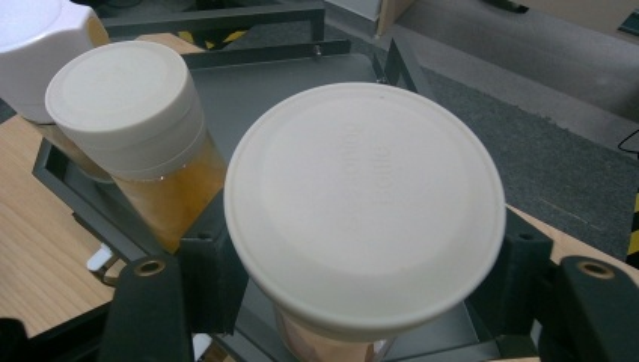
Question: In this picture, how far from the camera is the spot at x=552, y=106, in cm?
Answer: Looks like 129.4 centimeters.

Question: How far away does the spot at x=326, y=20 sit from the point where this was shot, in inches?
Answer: Somewhere near 62.3 inches.

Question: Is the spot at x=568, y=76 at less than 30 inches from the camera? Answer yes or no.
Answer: no

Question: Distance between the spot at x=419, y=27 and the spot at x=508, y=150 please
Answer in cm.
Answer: 76.5 centimeters

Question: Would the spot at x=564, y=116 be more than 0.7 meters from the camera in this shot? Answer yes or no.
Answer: yes

